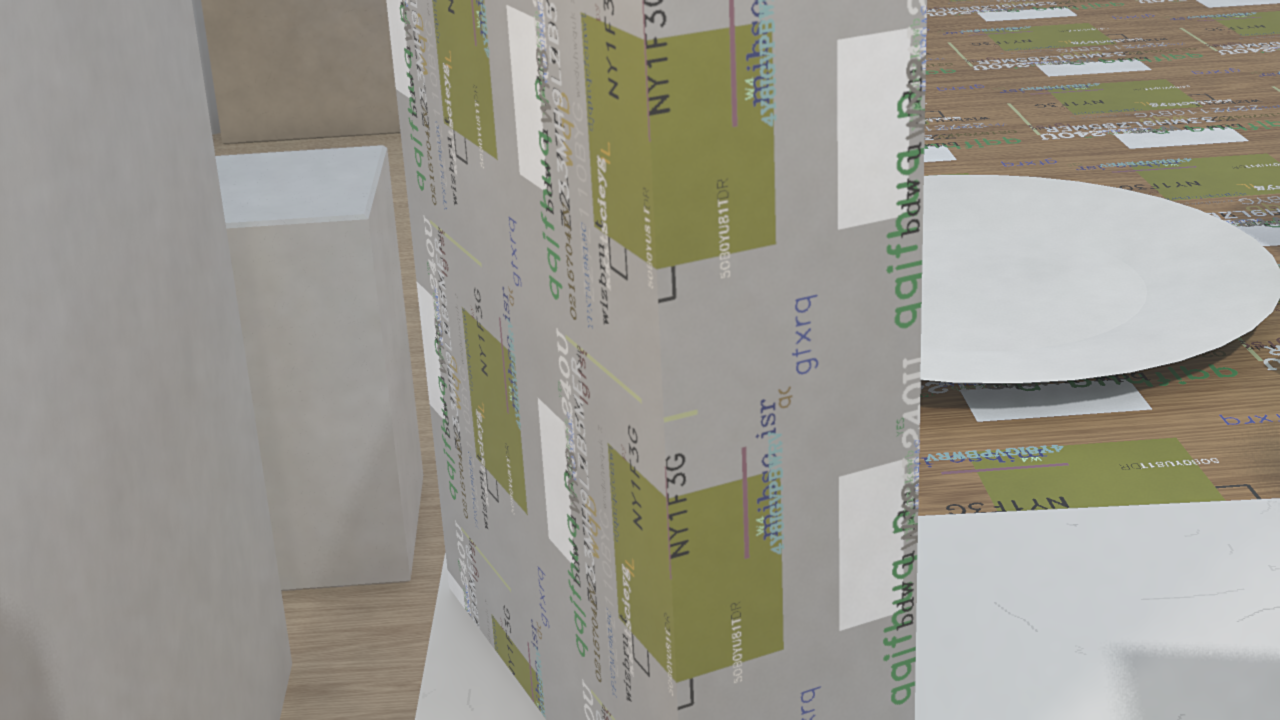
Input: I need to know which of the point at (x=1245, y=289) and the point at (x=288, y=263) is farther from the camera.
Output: the point at (x=288, y=263)
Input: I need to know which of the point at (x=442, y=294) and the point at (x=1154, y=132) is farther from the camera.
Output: the point at (x=1154, y=132)
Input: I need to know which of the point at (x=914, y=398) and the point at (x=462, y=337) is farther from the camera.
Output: the point at (x=462, y=337)
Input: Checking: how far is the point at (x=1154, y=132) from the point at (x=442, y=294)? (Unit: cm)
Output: 63.2 cm
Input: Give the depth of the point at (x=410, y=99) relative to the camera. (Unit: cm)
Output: 49.4 cm
